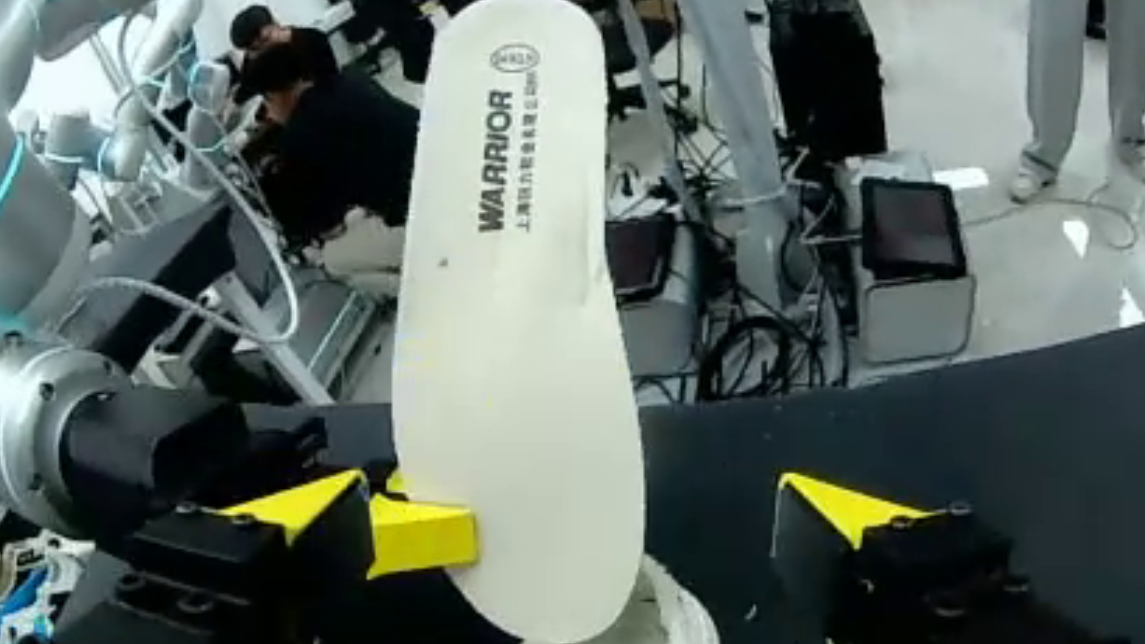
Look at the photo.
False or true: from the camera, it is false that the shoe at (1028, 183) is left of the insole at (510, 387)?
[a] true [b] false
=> a
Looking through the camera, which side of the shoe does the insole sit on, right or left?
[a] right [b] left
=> b
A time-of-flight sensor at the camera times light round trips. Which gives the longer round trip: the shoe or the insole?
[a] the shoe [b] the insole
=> a
